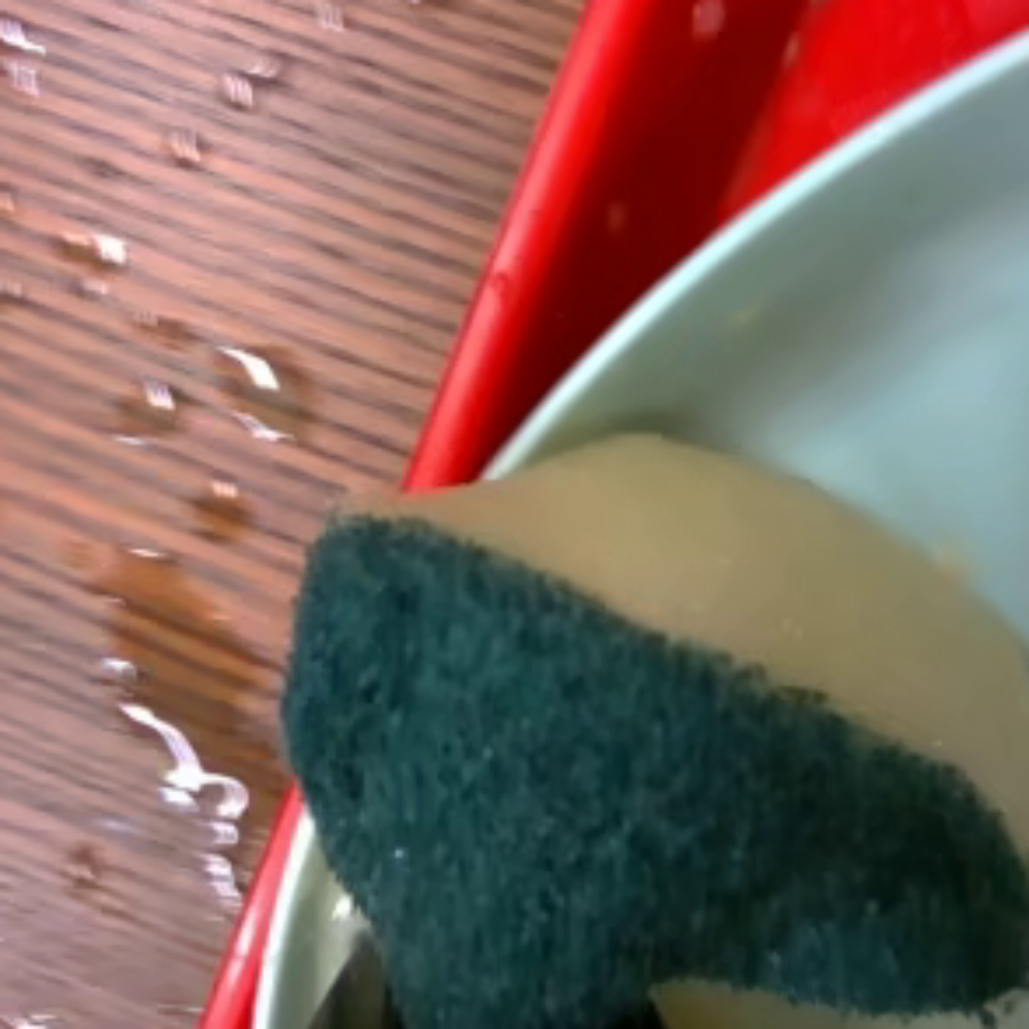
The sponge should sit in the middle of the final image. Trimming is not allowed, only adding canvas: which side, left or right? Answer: right
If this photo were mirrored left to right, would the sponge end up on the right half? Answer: no
